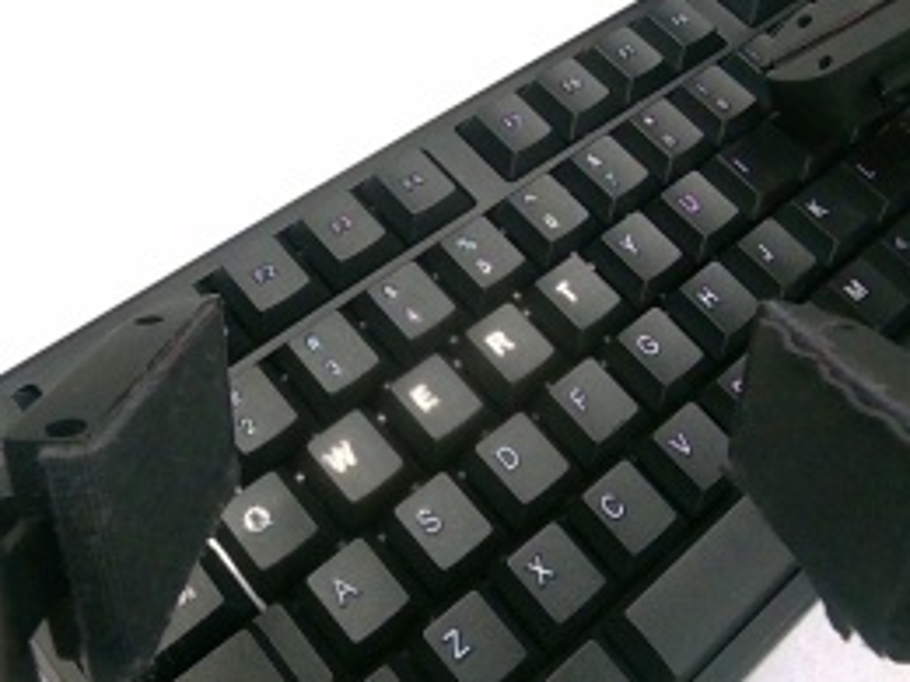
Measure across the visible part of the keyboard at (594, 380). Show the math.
Physical size ≈ 13.0 cm
Edge pixels: (437, 118), (759, 654)
Apparent size = sqrt((759 - 437)^2 + (654 - 118)^2) = 625 px
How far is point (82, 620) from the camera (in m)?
0.077
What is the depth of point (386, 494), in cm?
13.6
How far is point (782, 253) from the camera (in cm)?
16.2
